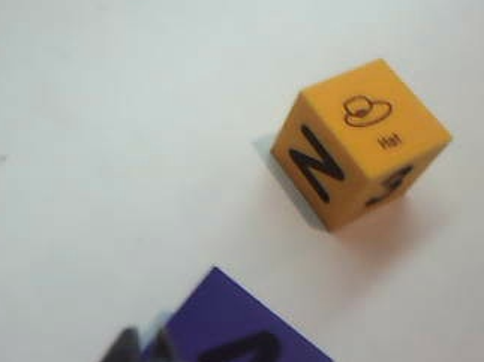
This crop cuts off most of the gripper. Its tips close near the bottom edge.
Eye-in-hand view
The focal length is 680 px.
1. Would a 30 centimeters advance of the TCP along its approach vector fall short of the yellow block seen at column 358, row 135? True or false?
False.
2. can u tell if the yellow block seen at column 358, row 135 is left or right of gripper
Right, I think.
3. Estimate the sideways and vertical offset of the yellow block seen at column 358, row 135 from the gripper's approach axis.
The gripper should go 7.0 centimeters to the right and 7.9 centimeters down.
